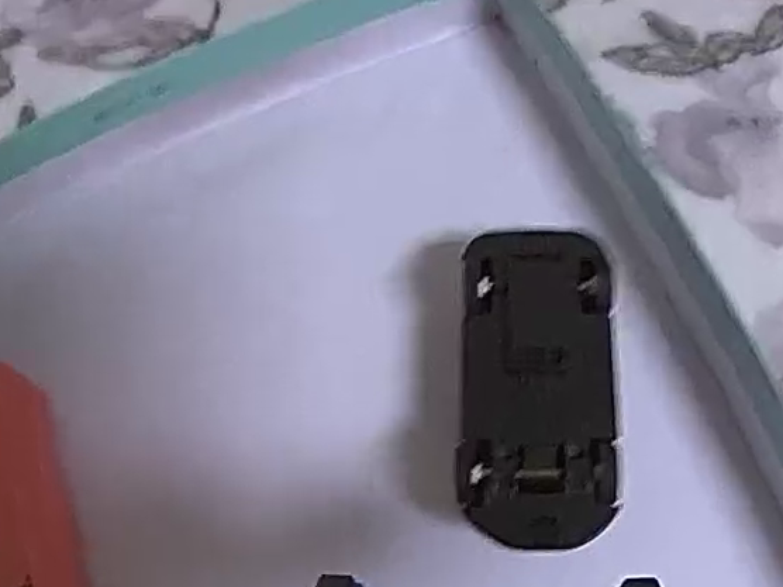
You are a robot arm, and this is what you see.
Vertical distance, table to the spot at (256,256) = 0 in.
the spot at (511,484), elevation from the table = 1 in.
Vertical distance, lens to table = 8 in.
